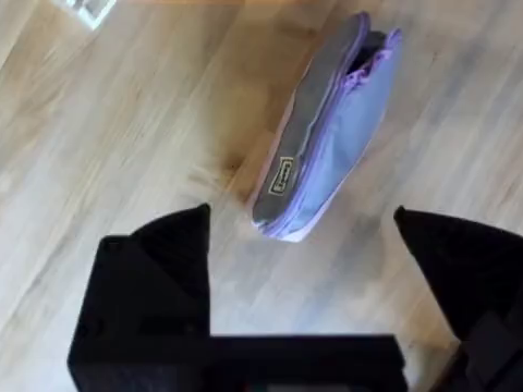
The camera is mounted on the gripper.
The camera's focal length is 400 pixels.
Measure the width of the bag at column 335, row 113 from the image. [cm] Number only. 8.6
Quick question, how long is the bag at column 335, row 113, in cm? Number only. 21.9
